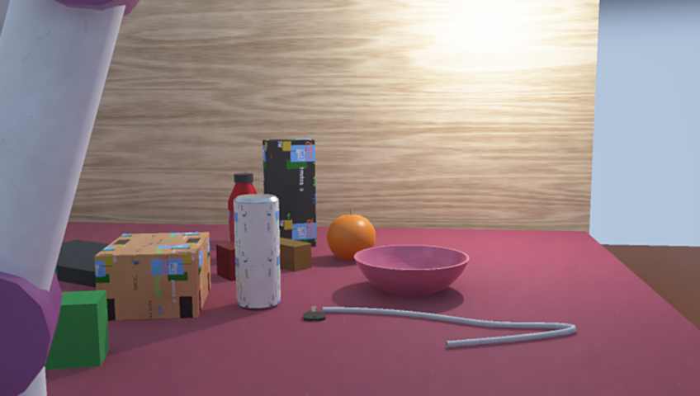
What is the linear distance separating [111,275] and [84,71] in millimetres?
449

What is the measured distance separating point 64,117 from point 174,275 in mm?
434

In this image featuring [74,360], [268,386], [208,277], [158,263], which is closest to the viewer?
[268,386]

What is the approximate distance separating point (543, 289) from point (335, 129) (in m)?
0.610

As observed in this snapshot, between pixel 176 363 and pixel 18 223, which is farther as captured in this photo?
pixel 176 363

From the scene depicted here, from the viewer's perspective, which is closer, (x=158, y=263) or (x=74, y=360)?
(x=74, y=360)

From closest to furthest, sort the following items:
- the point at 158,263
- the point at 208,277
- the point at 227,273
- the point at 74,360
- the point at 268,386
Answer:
the point at 268,386, the point at 74,360, the point at 158,263, the point at 208,277, the point at 227,273

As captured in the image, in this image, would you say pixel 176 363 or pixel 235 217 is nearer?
pixel 176 363

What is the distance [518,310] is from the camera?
31.17 inches

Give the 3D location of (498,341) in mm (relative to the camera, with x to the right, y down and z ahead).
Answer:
(150, 145, 678)

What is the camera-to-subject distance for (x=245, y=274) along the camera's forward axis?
78.9 centimetres

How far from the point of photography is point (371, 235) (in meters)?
1.037

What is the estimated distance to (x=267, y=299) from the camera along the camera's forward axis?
31.29 inches

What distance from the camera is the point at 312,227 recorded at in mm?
1157

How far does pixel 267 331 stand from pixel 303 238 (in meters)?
0.437

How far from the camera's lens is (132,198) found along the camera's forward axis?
56.63 inches

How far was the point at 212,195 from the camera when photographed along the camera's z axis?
1413 millimetres

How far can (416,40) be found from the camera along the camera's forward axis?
131.4 cm

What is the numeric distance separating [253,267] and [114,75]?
804 millimetres

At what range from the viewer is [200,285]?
794mm

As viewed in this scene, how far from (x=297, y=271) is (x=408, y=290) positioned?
8.46 inches

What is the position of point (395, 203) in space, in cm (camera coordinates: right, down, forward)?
(9.3, 1.1, 136.2)

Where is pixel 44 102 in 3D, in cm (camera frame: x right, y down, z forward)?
(-15.6, -4.9, 34.3)
